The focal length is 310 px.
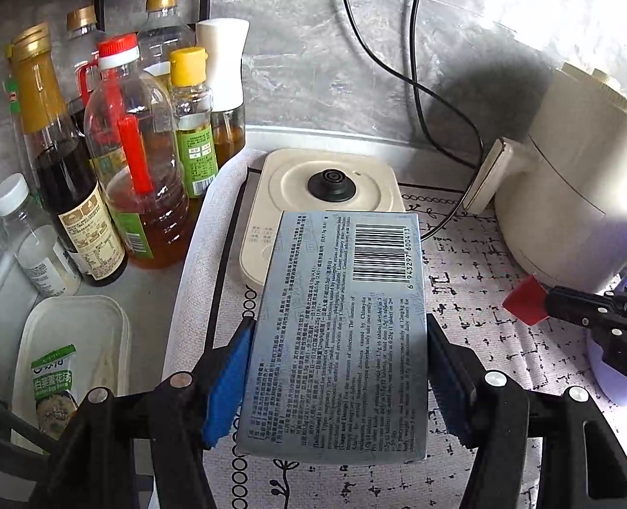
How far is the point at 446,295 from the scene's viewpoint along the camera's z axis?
11.72 inches

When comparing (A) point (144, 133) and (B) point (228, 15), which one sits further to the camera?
(B) point (228, 15)

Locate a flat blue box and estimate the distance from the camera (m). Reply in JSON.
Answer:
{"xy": [337, 337], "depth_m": 0.103}

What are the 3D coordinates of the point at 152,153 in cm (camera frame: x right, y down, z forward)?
(-13.1, -7.9, 21.2)

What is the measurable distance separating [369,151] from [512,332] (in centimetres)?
29.9

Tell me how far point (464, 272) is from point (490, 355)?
0.105 meters

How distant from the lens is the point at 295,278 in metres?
0.120

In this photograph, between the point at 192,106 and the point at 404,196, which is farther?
the point at 404,196

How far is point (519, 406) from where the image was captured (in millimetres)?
56

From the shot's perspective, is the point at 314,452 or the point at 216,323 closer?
the point at 314,452

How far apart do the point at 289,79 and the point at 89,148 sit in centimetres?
25.5

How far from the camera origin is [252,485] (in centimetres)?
17.0

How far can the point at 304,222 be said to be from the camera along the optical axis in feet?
0.448

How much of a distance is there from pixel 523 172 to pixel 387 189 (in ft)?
0.594

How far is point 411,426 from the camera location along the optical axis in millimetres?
84

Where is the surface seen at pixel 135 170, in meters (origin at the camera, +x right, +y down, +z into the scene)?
(-0.142, -0.064, 0.204)

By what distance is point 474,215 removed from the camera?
1.292ft

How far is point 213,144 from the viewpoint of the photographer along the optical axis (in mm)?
310

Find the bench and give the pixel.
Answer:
[511, 372]
